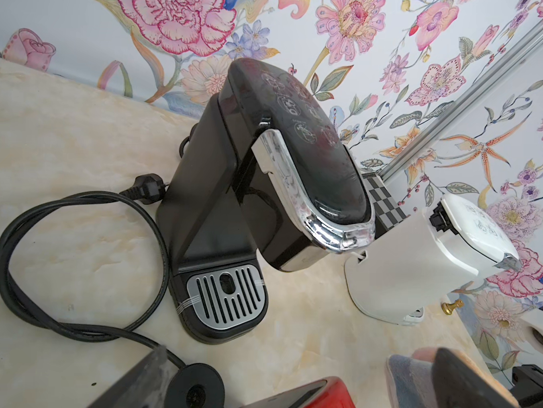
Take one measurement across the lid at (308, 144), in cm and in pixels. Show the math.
True size: about 17.9 cm
Edge pixels: (238, 58), (368, 219)
Apparent size = sqrt((368 - 238)^2 + (219 - 58)^2) = 207 px
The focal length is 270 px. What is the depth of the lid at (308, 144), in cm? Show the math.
Distance from the camera = focal length * true size / apparent size = 270 * 17.9 / 207 = 23.3 cm
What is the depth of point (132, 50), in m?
0.432
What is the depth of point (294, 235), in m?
0.212
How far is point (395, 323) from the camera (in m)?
0.535
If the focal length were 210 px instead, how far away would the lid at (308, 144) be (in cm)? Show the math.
Distance from the camera = focal length * true size / apparent size = 210 * 17.9 / 207 = 18.2 cm
